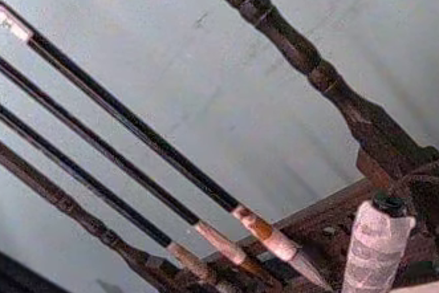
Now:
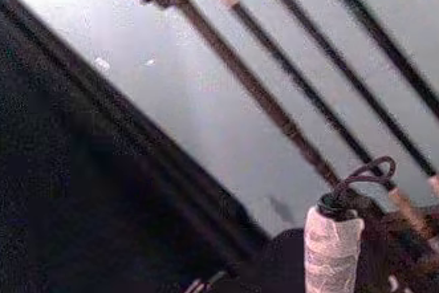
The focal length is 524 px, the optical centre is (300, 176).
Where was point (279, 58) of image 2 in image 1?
[27, 135]
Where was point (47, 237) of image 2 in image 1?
out of view
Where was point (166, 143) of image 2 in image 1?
out of view
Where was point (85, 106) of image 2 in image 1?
out of view
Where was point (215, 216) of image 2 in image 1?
out of view
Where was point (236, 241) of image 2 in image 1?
out of view
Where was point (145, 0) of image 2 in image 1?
out of view
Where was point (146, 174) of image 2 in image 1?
out of view
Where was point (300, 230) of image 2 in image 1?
out of view
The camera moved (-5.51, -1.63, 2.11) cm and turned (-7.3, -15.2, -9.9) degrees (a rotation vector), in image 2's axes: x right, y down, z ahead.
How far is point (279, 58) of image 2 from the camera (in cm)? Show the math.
Same point in image 1: (27, 135)
Lens distortion: small
Corrected for the turn = (27, 135) rotated by (7.3, 15.2, 9.9) degrees = (197, 42)
Disparity in x = 197 - 279 = -82 px
Pixels from centre = 197 - 300 = -103 px
Depth = (focal length * move right - pixels from centre * move ahead) / disparity = (524 * (-5.51) - (-103) * 2.11) / (-82) = (-2887.24 - (-217.33)) / (-82) = -2669.91 / (-82) = 32.6 cm
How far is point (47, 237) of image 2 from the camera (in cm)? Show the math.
Same point in image 1: out of view, so can't triangulate
Depth ~ 93.2 cm
